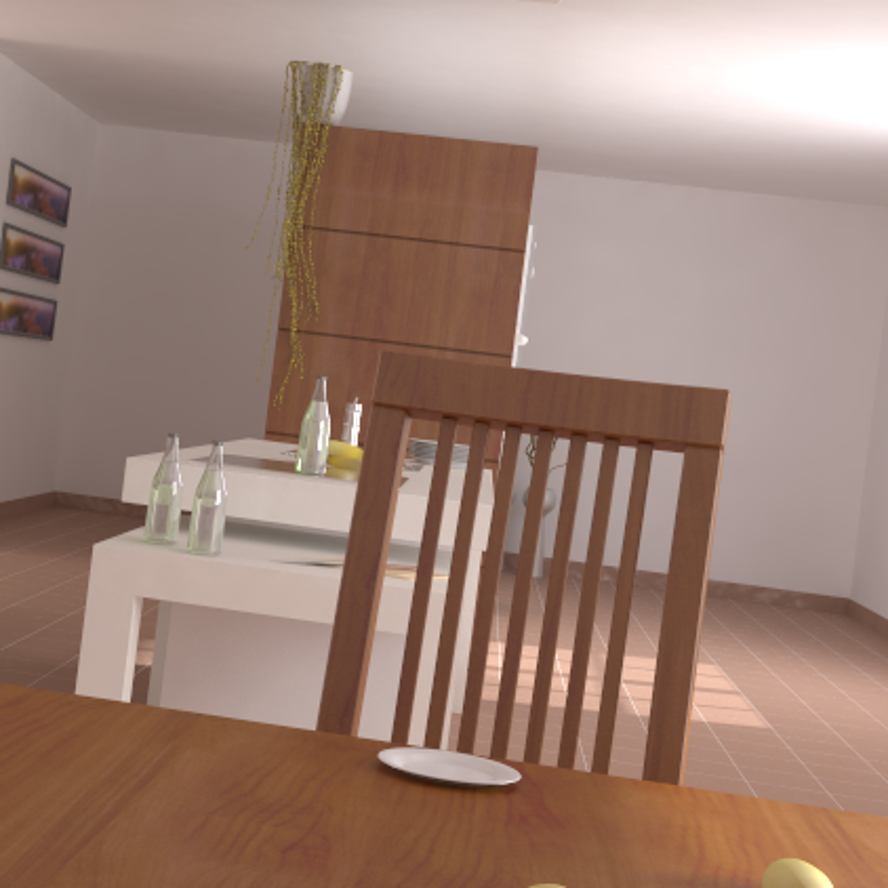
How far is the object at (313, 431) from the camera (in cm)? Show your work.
Opposite edges: (321, 376), (309, 475)
Physical span ≈ 23.3 cm
Apparent span = sqrt((321 - 309)^2 + (475 - 376)^2) = 100 px
Focal length ≈ 1870 px
Depth = focal length * physical span / apparent span = 1870 * 23.3 / 100 = 435.7 cm
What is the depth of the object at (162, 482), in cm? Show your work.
Opposite edges: (171, 433), (159, 544)
Physical span ≈ 23.2 cm
Apparent span = sqrt((171 - 159)^2 + (544 - 433)^2) = 112 px
Depth = focal length * physical span / apparent span = 1870 * 23.2 / 112 = 387.4 cm
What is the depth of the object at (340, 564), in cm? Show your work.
Opposite edges: (290, 562), (415, 570)
Physical span ≈ 26.0 cm
Apparent span = sqrt((415 - 290)^2 + (570 - 562)^2) = 125 px
Depth = focal length * physical span / apparent span = 1870 * 26.0 / 125 = 389.0 cm
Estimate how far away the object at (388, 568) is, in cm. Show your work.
Opposite edges: (307, 561), (448, 577)
Physical span ≈ 29.7 cm
Apparent span = sqrt((448 - 307)^2 + (577 - 561)^2) = 142 px
Depth = focal length * physical span / apparent span = 1870 * 29.7 / 142 = 391.1 cm
